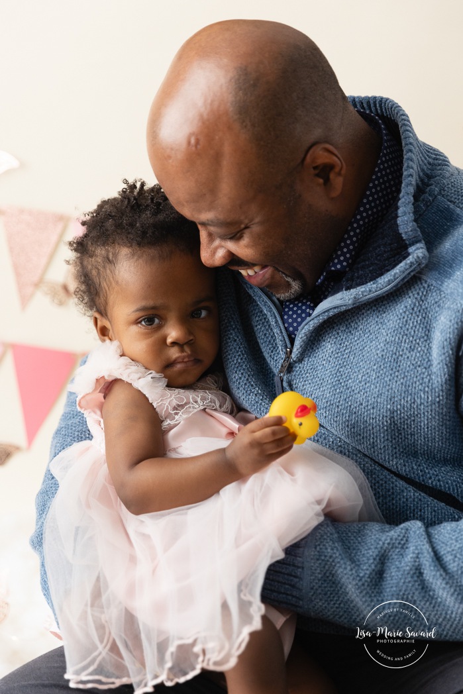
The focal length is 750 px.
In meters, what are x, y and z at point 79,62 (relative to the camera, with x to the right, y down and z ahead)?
(-0.40, -0.74, 1.95)

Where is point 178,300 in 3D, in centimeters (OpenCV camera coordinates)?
(-9, -8, 133)

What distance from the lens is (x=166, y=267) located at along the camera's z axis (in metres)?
1.32

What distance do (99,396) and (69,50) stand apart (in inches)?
42.1

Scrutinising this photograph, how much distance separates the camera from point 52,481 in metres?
1.42

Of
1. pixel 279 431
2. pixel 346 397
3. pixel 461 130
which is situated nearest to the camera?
pixel 279 431

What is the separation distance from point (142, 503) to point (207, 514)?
11 cm

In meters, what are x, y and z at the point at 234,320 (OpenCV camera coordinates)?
(0.01, -0.05, 1.43)

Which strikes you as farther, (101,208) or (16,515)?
(16,515)

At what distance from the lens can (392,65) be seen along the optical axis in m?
1.90

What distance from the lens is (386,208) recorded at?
1.31m

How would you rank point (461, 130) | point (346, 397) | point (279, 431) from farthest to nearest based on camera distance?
point (461, 130), point (346, 397), point (279, 431)

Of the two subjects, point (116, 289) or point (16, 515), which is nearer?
point (116, 289)

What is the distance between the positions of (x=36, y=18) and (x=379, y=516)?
1.51 m

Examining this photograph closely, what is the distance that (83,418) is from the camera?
1.47 metres

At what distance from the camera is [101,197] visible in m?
2.04

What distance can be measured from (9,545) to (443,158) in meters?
1.46

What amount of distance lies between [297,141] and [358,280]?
0.24 metres

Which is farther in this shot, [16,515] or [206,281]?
[16,515]

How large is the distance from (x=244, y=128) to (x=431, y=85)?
0.97 m

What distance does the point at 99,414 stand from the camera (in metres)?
1.34

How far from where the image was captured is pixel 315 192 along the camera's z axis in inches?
49.1

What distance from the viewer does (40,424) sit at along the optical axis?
217 centimetres
